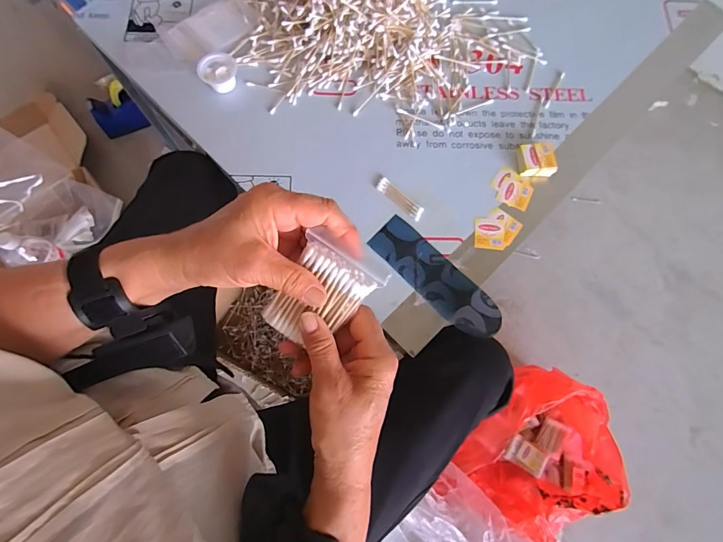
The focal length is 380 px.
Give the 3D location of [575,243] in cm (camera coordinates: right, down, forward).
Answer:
(55.0, -7.1, 98.0)

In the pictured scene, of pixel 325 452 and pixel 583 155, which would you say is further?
pixel 583 155

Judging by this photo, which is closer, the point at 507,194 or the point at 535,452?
the point at 507,194

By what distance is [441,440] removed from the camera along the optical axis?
0.393 meters

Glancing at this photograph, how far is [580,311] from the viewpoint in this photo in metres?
0.949

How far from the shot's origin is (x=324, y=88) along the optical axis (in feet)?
1.850

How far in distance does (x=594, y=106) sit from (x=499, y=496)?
0.705 meters

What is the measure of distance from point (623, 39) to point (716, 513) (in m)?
1.003

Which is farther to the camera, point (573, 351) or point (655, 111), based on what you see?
point (655, 111)

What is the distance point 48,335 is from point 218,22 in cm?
52.7

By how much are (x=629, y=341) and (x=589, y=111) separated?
630 mm

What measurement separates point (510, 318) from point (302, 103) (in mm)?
705

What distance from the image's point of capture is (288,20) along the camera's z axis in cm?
56.0

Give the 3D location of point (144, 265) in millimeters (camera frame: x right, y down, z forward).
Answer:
(-146, -3, 257)

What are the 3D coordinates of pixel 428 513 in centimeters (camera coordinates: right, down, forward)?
(10.8, 38.9, 61.2)

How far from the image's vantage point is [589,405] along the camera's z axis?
73.5 centimetres

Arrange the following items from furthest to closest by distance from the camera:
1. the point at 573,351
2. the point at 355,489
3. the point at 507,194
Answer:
the point at 573,351 → the point at 507,194 → the point at 355,489

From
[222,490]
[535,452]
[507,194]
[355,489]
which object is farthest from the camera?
[535,452]

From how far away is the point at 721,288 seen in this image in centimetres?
98.1

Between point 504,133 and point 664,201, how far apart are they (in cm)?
75.7

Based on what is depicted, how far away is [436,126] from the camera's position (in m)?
0.551

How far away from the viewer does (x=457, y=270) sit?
0.495 metres

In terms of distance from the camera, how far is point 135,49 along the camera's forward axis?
0.571 metres
